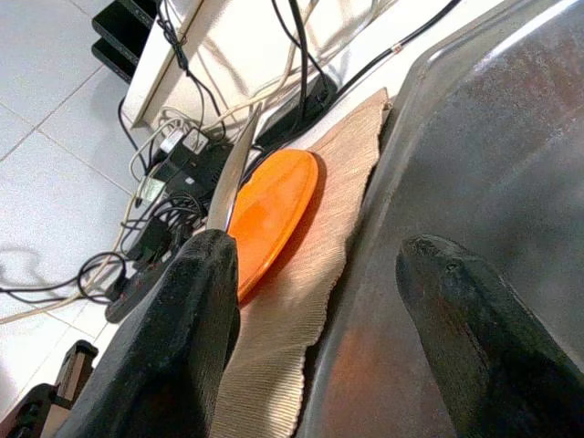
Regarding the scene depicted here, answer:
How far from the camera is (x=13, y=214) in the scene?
71.8 cm

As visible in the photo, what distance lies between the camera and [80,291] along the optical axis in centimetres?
74.3

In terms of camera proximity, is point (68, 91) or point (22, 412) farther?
point (68, 91)

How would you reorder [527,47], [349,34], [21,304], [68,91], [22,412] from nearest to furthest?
[22,412]
[527,47]
[349,34]
[21,304]
[68,91]

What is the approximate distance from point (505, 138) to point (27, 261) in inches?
32.14

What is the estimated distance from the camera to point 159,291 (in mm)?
68

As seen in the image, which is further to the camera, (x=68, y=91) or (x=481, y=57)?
(x=68, y=91)

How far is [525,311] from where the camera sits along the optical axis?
65mm

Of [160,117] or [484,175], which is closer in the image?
[484,175]

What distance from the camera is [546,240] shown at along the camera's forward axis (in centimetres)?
30.4

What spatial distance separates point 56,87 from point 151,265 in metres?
0.497

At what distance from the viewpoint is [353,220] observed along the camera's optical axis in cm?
25.2

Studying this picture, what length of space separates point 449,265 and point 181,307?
0.174ft

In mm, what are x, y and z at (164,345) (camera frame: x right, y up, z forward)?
(-20, -20, 58)

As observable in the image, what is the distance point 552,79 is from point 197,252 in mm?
296

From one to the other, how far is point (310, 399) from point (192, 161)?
563 millimetres

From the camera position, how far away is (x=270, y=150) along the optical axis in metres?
0.533

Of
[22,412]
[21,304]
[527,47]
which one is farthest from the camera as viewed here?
[21,304]

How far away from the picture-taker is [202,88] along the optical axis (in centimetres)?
64.5

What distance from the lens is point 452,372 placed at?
7.5 cm

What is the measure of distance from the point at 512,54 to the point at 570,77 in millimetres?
44

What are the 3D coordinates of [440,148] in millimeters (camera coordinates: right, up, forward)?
(113, 51, 279)

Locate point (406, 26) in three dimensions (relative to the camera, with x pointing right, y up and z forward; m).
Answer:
(0.123, 0.203, 0.392)
